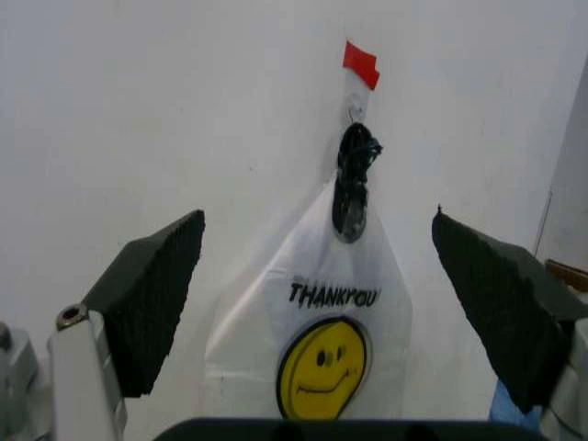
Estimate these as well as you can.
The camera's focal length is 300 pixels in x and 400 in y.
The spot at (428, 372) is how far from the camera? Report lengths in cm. 55.0 centimeters
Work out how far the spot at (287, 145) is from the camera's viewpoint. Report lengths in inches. 14.8 inches
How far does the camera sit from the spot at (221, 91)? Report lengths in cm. 33.5 centimeters
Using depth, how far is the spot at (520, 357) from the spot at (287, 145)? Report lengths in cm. 31.8 centimeters
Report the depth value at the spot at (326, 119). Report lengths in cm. 39.0 centimeters
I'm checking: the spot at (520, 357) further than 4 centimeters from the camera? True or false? True
